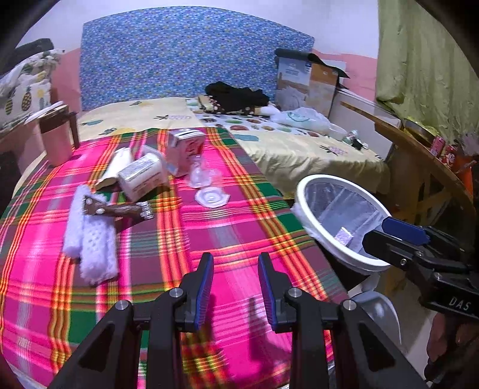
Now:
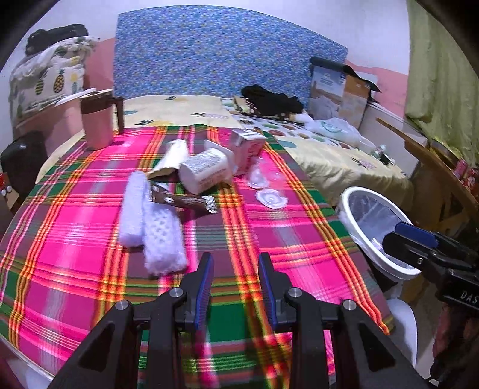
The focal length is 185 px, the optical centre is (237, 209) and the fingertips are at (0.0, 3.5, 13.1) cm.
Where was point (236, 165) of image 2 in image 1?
[175, 167]
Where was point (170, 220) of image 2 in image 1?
[103, 230]
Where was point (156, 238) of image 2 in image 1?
[89, 249]
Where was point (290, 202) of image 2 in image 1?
[233, 199]
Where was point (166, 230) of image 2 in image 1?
[95, 241]
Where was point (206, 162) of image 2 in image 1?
[139, 168]
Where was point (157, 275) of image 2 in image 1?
[93, 284]
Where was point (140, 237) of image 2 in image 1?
[79, 248]
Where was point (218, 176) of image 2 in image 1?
[155, 181]
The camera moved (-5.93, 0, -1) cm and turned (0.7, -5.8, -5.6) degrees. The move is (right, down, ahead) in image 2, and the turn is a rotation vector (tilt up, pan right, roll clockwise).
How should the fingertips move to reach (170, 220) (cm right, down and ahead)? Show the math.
Same point in image 1: (103, 230)
Lens distortion: too large to triangulate
Depth ≈ 17.7 cm
Right of the camera ≈ -6.7 cm
Down from the camera ≈ 1.1 cm
Offset = (right, down, depth) - fingertips = (-6.7, 1.1, 17.7) - (0.0, 3.5, 13.1) = (-6.7, -2.4, 4.6) cm
Between the fingers? no
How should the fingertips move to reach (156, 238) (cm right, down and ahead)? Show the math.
Same point in image 1: (89, 249)
Lens distortion: too large to triangulate
Depth ≈ 15.6 cm
Right of the camera ≈ -7.4 cm
Down from the camera ≈ 2.7 cm
Offset = (right, down, depth) - fingertips = (-7.4, 2.7, 15.6) - (0.0, 3.5, 13.1) = (-7.4, -0.8, 2.5) cm
Between the fingers? no
